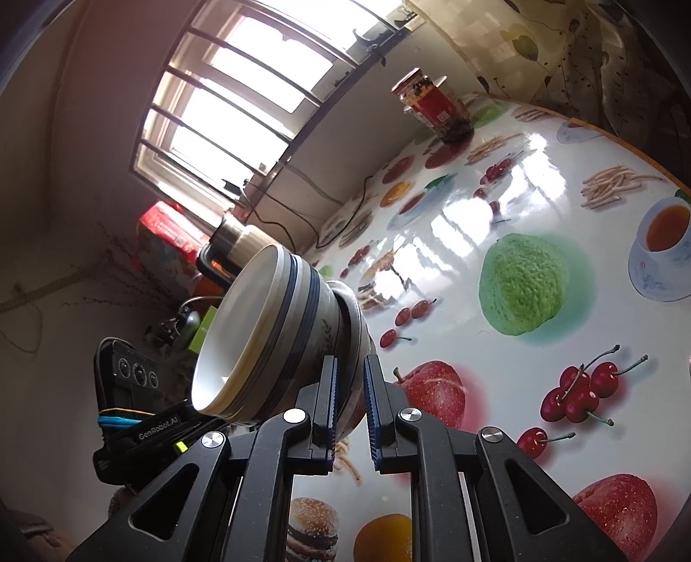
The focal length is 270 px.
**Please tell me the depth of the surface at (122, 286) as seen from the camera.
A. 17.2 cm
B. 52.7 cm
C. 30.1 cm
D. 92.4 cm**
D

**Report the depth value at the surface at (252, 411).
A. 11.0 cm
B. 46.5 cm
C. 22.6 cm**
A

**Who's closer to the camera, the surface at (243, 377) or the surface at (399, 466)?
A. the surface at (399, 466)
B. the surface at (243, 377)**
A

